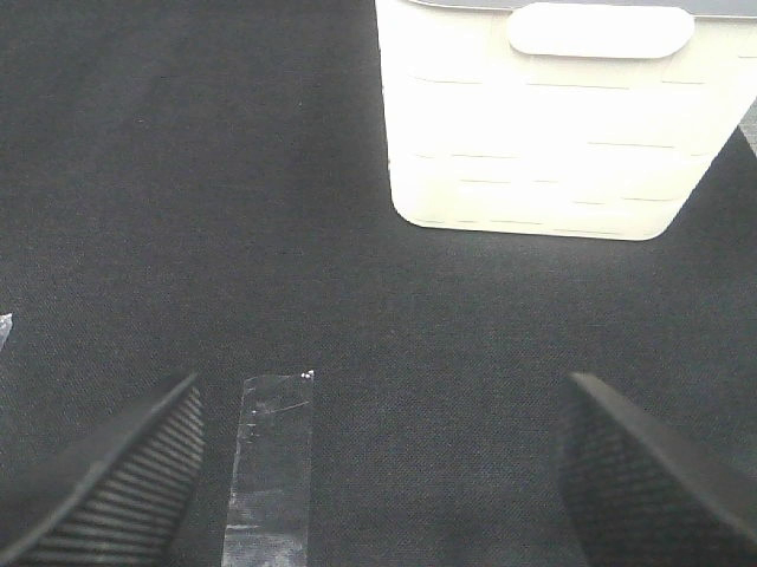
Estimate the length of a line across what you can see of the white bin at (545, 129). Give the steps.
Actual span ~ 19.9 cm
Edges: (385, 120), (741, 120)
Span in the image = 741 - 385 = 356 px
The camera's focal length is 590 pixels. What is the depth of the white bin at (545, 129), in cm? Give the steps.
Depth = focal length * actual span / span in the image = 590 * 19.9 / 356 = 33.0 cm
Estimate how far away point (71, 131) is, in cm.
49.4
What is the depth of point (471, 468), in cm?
33.5
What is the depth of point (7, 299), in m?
0.397
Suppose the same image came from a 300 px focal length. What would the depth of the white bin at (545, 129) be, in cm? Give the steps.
Depth = focal length * actual span / span in the image = 300 * 19.9 / 356 = 16.8 cm
